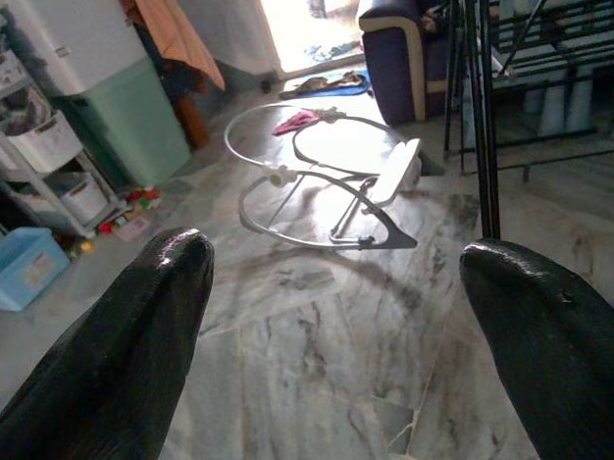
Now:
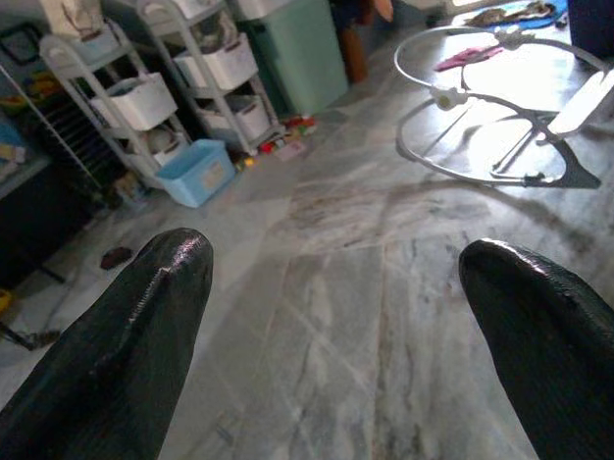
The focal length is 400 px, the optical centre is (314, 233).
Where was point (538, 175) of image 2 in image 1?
[369, 238]
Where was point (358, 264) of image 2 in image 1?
[214, 354]
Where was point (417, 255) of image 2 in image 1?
[272, 335]
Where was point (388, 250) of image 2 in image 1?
[244, 333]
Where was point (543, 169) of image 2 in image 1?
[372, 232]
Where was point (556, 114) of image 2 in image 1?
[377, 176]
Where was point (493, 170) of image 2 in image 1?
[332, 235]
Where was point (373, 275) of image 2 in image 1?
[230, 364]
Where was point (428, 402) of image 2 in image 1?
out of view
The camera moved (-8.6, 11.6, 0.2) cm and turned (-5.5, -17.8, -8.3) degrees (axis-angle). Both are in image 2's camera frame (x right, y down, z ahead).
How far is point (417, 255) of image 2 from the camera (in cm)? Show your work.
Match in image 1: (272, 335)
Lens distortion: small
Corrected for the turn = (272, 335) rotated by (5.5, 17.8, 8.3) degrees = (385, 298)
Parallax in y = 298 - 255 = 43 px
Pixels from centre = 298 - 233 = 65 px
Depth = (focal length * move down - pixels from centre * move ahead) / parallax = (400 * 11.6 - 65 * 0.2) / 43 = (4640 - 13) / 43 = 4627 / 43 = 107.6 cm
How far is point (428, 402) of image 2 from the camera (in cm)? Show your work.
Match in image 1: out of view, so can't triangulate
Depth by eye: about 79.5 cm
